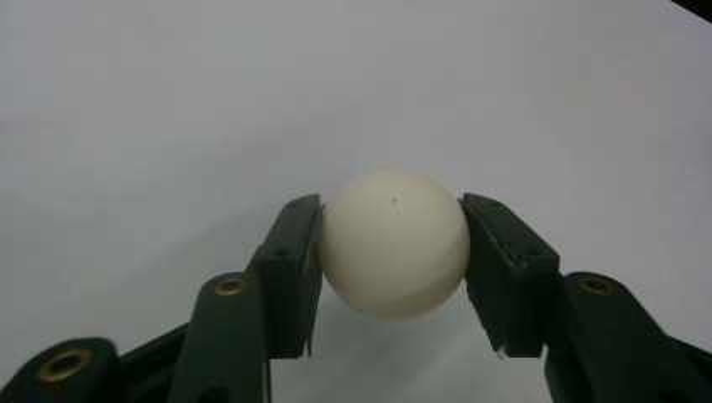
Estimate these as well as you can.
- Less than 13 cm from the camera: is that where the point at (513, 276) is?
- yes
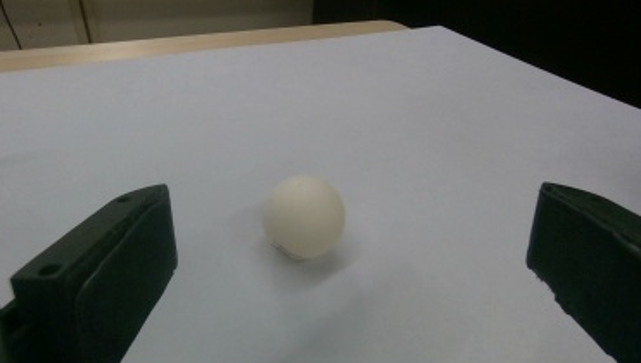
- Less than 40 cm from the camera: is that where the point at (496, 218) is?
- yes
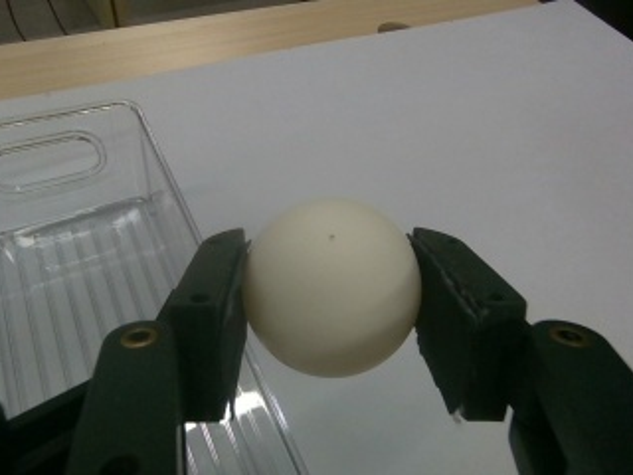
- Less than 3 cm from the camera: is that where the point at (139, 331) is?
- no
